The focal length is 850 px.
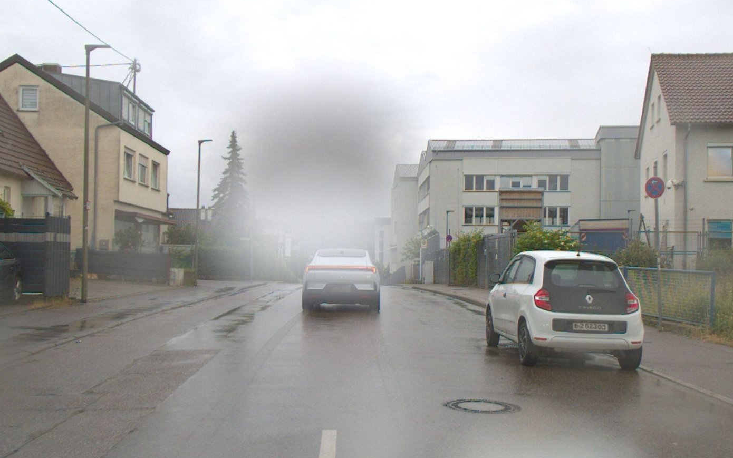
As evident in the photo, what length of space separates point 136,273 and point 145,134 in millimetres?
11268

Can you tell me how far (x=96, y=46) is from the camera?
21.3 m

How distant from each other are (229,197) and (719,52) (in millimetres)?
37637

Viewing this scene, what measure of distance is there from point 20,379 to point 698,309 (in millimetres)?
12336

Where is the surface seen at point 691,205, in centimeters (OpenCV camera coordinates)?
(1411, -96, 3684)

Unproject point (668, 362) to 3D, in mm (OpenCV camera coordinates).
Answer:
(4310, 1821, 12078)

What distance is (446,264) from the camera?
175 ft

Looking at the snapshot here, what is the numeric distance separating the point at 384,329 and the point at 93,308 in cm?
799

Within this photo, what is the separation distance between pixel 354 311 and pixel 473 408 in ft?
40.6

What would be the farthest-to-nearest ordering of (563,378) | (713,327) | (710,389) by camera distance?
1. (713,327)
2. (563,378)
3. (710,389)

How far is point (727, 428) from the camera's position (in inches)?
306

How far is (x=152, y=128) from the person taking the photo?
46449 millimetres

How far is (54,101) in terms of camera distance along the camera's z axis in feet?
125

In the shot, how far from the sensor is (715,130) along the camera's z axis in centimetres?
3678

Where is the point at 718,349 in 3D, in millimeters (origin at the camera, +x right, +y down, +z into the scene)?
(5524, 1808, 13290)

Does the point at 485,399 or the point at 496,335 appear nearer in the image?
the point at 485,399

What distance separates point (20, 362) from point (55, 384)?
2.01m

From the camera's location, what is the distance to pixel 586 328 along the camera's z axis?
37.4ft

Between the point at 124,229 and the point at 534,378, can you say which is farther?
the point at 124,229

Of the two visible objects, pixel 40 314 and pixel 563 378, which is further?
pixel 40 314

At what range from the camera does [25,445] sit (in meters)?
6.59

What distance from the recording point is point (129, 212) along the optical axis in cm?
4050

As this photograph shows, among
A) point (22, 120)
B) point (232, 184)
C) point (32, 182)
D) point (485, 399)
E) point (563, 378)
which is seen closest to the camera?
point (485, 399)
